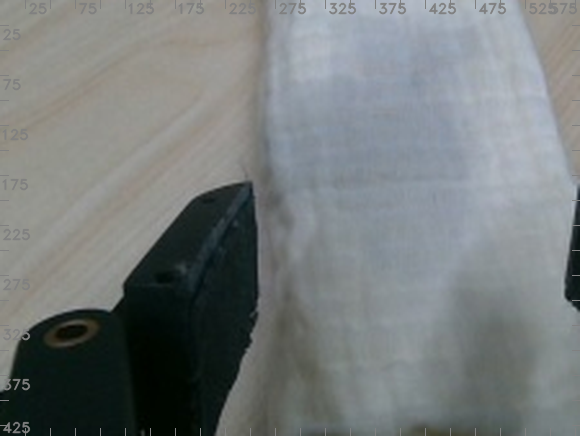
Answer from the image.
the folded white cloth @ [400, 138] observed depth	0.147 metres.
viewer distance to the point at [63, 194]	0.155 metres.
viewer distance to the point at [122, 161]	0.158 metres.
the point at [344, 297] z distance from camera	0.121 metres.
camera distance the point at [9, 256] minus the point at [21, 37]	-0.031 metres.
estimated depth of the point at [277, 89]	0.159 metres.
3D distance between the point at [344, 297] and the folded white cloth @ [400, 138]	0.050 metres.
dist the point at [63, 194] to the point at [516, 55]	0.133 metres.
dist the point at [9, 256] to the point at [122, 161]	0.036 metres.
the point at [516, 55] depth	0.158 metres.
